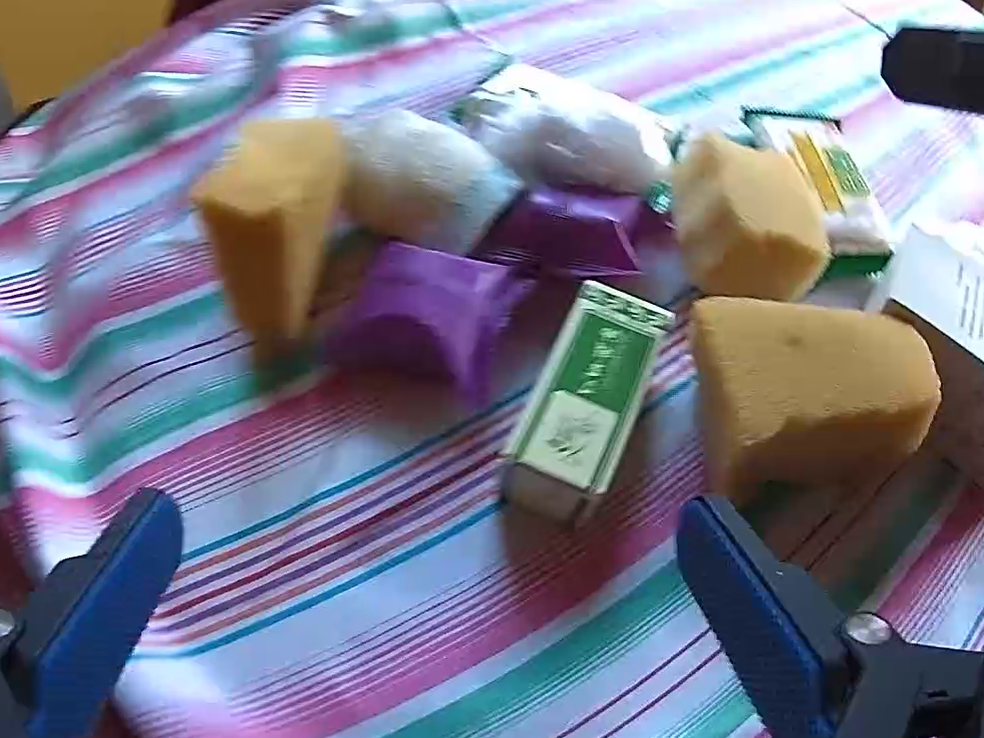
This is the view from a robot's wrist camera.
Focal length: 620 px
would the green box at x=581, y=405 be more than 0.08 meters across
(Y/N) N
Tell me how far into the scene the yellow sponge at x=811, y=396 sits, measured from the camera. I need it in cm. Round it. about 15 centimeters
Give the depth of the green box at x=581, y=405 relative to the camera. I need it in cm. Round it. about 17 centimeters
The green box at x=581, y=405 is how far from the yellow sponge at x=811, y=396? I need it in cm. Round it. about 7 centimeters
